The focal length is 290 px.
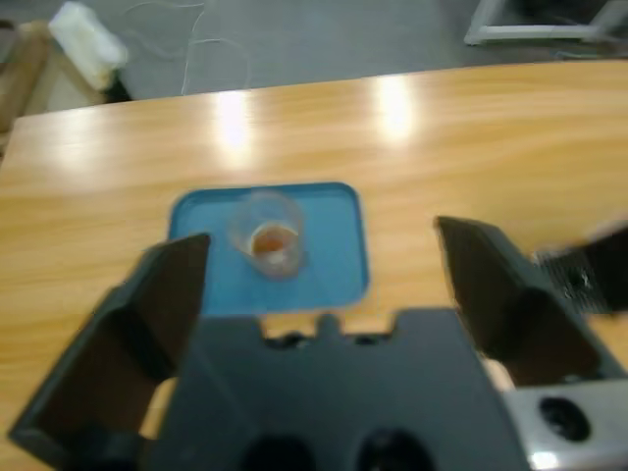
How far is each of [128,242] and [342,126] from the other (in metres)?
0.325

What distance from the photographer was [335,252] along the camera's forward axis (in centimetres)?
34.8

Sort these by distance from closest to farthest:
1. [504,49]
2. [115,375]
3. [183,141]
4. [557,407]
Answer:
[557,407] < [115,375] < [183,141] < [504,49]

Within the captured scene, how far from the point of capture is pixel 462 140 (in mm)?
405

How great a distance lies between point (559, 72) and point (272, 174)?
1.564 feet

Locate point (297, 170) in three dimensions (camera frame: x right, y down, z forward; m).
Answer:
(-0.031, -0.114, 0.394)

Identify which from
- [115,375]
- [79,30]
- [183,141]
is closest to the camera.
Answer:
[115,375]

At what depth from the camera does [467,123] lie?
41.5 centimetres

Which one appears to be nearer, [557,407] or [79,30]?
[557,407]

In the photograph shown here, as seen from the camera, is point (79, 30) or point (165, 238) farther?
point (79, 30)

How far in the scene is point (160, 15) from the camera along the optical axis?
5.538ft

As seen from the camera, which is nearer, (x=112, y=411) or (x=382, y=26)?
(x=112, y=411)

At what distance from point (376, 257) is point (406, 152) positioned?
161 millimetres

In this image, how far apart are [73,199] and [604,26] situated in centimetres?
249.0

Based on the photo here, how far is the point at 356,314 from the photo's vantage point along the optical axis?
32.7 centimetres

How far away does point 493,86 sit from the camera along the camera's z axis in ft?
1.434

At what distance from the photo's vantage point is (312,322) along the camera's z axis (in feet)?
1.064

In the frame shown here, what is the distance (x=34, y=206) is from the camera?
0.382 m

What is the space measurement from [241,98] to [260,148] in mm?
100

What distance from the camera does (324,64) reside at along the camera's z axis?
1.507 m

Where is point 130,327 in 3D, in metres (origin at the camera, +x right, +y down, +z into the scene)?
(-0.049, 0.019, 0.074)

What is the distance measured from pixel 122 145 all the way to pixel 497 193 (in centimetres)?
52.0

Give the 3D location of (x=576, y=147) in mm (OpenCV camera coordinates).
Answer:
(354, -148, 397)
